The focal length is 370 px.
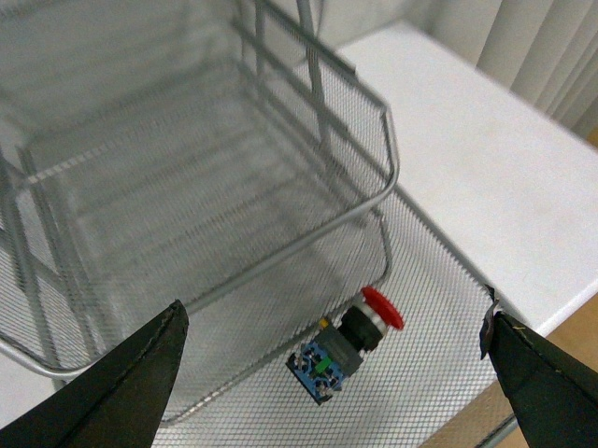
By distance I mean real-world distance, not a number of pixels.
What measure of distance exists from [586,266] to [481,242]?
10.2 cm

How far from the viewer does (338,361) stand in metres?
0.253

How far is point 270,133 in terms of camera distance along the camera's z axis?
0.473 meters

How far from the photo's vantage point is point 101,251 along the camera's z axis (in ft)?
1.284

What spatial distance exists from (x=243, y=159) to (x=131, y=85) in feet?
0.493

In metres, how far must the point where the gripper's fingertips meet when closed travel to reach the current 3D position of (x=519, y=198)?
0.396

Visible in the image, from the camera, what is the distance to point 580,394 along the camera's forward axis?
0.071 meters

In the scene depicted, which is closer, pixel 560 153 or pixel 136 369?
pixel 136 369

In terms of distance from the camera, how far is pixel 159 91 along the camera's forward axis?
44.8 cm

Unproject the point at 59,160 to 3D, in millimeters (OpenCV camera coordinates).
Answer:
(-284, -83, 438)

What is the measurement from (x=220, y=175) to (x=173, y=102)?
0.398 feet

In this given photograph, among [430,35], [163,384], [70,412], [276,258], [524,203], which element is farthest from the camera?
[430,35]

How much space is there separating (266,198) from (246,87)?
0.588 feet

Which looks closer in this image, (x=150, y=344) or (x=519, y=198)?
(x=150, y=344)

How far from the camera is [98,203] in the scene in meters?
0.424

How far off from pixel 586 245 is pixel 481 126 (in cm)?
18.5

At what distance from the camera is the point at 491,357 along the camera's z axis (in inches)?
3.84

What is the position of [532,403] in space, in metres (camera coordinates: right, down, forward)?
(0.052, 0.039, 0.083)

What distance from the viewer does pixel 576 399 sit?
0.071 metres

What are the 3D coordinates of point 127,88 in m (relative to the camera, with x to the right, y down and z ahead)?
(-0.195, -0.162, 0.423)

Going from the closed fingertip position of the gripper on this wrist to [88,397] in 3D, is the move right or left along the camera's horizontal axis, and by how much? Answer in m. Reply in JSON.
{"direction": "left", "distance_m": 0.047}

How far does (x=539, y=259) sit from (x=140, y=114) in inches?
18.76

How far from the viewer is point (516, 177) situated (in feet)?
1.406

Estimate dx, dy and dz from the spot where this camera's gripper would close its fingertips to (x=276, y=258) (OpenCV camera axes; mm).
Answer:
(-23, -4, 131)

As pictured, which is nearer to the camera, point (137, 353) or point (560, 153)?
point (137, 353)

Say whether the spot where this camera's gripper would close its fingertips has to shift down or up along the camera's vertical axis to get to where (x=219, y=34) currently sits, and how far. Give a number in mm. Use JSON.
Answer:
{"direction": "up", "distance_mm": 250}

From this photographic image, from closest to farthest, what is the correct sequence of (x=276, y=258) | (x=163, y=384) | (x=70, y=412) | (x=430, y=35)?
(x=70, y=412), (x=163, y=384), (x=276, y=258), (x=430, y=35)
